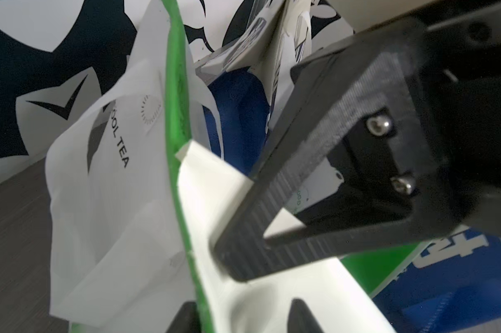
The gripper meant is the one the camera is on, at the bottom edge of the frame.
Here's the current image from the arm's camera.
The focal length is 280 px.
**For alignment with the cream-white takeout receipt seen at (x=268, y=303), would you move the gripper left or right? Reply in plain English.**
Right, I think.

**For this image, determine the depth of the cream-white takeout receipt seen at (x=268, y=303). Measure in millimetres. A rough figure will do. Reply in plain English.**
94 mm from the camera.

